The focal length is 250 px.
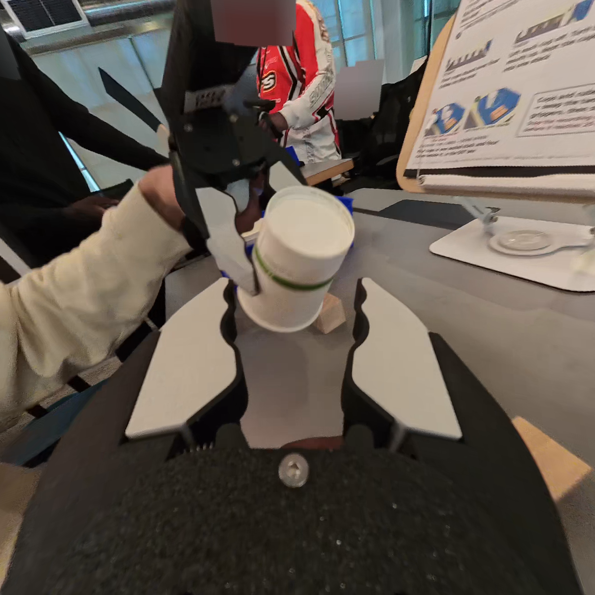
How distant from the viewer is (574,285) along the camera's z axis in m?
0.295

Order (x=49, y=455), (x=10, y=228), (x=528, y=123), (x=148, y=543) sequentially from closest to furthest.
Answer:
(x=148, y=543) → (x=528, y=123) → (x=49, y=455) → (x=10, y=228)

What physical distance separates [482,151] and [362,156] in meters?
1.851

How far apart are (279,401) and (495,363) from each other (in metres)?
0.230

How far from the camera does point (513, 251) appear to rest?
37.2 cm

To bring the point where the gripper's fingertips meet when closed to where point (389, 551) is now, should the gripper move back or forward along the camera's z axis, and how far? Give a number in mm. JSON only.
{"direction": "back", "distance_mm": 104}

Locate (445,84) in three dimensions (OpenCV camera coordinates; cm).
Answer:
(20.8, -29.9, 35.1)

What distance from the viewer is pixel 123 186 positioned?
2.720 feet

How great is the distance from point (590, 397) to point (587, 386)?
0.035ft

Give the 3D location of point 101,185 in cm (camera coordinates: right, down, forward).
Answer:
(-325.1, -186.0, 413.4)

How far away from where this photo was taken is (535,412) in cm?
20.8

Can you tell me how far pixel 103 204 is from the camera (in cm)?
60.0

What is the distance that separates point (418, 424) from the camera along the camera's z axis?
61 millimetres

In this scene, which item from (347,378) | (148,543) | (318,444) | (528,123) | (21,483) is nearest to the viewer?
(148,543)

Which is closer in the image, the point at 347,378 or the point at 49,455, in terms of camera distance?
the point at 347,378

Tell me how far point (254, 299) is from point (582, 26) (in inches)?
15.80

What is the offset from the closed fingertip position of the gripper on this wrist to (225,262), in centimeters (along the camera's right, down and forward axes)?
(-5.5, -1.8, 5.0)

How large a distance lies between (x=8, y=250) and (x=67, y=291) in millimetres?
392

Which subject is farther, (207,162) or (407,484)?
(207,162)

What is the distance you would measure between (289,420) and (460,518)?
24.3 cm

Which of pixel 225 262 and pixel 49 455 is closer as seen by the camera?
pixel 225 262

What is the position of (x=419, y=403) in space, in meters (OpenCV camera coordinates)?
(0.032, 0.028, 0.066)

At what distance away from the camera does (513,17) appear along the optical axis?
0.282 metres

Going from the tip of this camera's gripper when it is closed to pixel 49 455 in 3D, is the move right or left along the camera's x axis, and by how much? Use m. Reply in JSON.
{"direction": "left", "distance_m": 0.388}

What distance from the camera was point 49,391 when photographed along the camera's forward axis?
1.082 ft

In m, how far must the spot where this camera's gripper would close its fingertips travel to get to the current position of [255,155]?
0.134

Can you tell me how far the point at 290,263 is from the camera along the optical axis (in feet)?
0.543
